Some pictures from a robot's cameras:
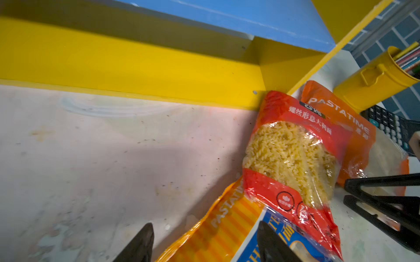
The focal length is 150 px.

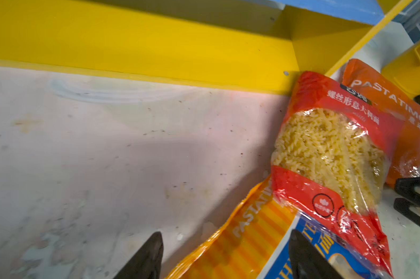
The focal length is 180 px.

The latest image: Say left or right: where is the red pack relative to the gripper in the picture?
Right.

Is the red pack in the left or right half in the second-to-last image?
Right.

